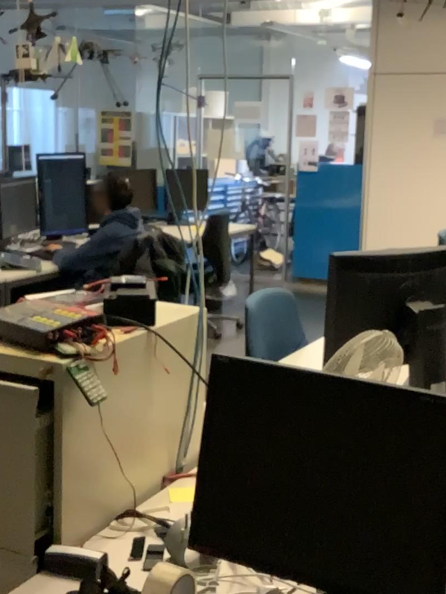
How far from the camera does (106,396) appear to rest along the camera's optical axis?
1869 millimetres

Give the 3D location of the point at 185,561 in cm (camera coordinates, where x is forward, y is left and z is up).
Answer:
(171, 7, -50)

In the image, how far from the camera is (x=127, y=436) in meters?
1.99

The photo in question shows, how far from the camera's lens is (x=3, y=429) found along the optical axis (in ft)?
5.73

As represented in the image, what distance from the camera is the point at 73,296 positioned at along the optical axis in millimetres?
1968

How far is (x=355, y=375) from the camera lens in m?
1.87

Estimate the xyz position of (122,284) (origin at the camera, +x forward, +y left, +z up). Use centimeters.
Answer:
(206, 23, 3)

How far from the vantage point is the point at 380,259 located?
2575 mm

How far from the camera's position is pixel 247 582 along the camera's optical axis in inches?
64.1

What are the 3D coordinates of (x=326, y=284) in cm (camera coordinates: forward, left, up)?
(255, -30, 4)

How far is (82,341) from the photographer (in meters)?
1.83

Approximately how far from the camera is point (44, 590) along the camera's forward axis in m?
1.61
